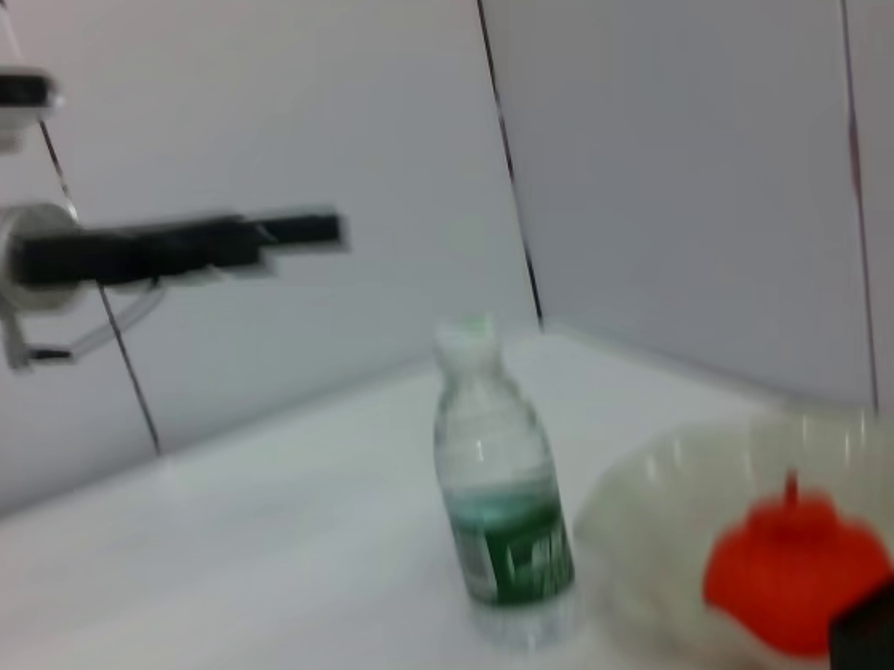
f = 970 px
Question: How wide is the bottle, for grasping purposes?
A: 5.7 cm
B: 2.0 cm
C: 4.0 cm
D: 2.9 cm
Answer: A

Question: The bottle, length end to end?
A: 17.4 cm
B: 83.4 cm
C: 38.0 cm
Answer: A

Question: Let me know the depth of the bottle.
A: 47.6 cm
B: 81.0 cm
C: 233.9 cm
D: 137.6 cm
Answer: A

